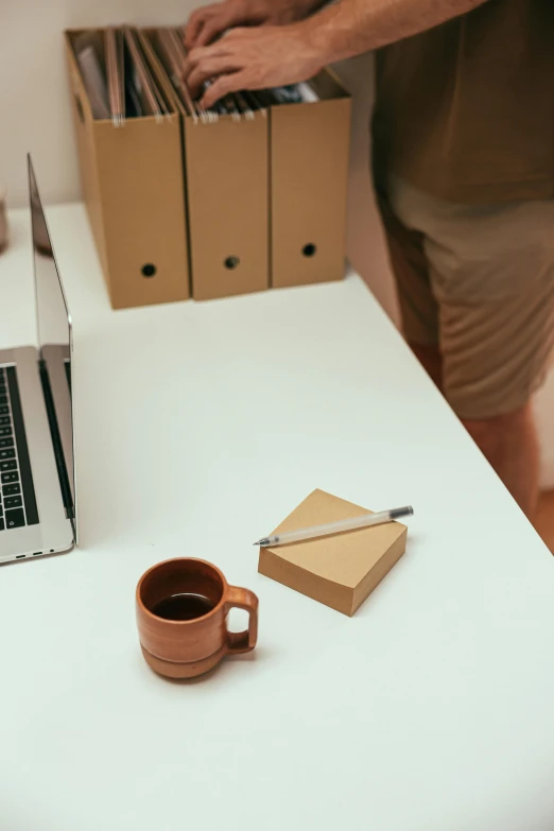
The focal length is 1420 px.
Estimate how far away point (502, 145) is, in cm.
159.6
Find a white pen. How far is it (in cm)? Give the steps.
Position in the image: (334, 526)
Edge pixels: (254, 543), (413, 509)
Size in the image = √((413 − 254)² + (543 − 509)²) = 163 px
True size ≈ 14.7 cm
Depth = focal length × true size ÷ size in the image = 1420 × 14.7 ÷ 163 = 128.1 cm
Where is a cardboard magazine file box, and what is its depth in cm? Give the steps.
Position in the image: (133, 195)
Edge pixels: (90, 32), (160, 301)
Size in the image = √((160 − 90)² + (301 − 32)²) = 278 px
True size ≈ 31.3 cm
Depth = focal length × true size ÷ size in the image = 1420 × 31.3 ÷ 278 = 159.9 cm
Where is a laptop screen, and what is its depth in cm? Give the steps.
Position in the image: (54, 345)
Edge pixels: (29, 157), (73, 523)
Size in the image = √((73 − 29)² + (523 − 157)²) = 369 px
True size ≈ 36.8 cm
Depth = focal length × true size ÷ size in the image = 1420 × 36.8 ÷ 369 = 141.6 cm
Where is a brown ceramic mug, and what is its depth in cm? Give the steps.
Position in the image: (190, 618)
Edge pixels: (140, 578), (239, 653)
Size in the image = √((239 − 140)² + (653 − 578)²) = 124 px
True size ≈ 10.4 cm
Depth = focal length × true size ÷ size in the image = 1420 × 10.4 ÷ 124 = 119.1 cm
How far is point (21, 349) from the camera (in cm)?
154.3
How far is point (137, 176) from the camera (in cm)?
156.4
